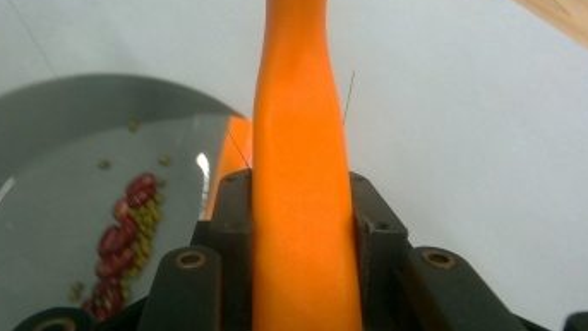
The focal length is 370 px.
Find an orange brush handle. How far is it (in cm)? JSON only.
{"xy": [307, 321], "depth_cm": 7.3}
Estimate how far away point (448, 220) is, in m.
0.20
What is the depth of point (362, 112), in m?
0.23
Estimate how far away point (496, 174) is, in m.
0.21
